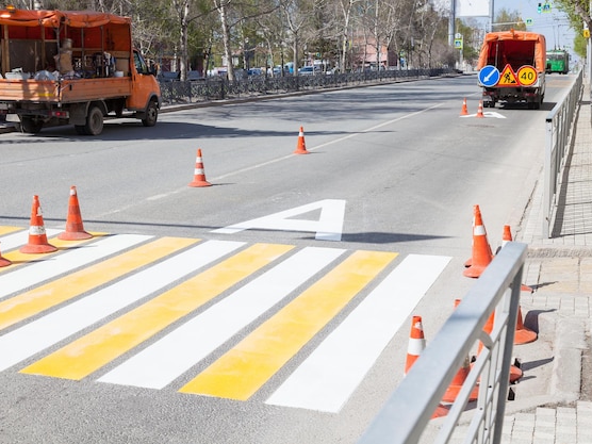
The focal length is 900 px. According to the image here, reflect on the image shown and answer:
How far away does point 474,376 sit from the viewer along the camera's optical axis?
7.64 ft

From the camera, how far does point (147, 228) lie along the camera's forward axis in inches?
440

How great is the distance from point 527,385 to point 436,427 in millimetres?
1133

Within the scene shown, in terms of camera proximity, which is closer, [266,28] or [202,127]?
[202,127]

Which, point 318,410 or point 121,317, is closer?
point 318,410

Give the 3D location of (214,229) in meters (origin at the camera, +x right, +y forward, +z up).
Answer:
(-1.00, 11.06, -0.09)

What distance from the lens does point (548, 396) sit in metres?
5.31

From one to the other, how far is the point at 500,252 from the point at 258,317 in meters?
4.70

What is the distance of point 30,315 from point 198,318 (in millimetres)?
1384

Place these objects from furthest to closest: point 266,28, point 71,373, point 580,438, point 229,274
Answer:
point 266,28 > point 229,274 > point 71,373 > point 580,438

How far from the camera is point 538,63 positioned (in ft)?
117

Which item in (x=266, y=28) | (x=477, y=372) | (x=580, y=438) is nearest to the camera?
(x=477, y=372)

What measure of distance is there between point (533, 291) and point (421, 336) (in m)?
3.10

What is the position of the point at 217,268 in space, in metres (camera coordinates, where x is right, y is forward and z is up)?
(-0.78, 8.97, -0.47)

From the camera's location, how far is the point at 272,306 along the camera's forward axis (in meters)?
7.62

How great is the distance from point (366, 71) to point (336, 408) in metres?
71.6

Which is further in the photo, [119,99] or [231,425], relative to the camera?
[119,99]

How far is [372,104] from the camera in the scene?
40.2m

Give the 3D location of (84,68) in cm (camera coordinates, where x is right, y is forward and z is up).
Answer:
(-612, 2613, 444)

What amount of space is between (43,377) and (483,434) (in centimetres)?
396

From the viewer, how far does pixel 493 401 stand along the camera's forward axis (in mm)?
2699

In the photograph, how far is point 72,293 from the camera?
8.05m

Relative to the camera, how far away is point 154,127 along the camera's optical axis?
91.5 feet
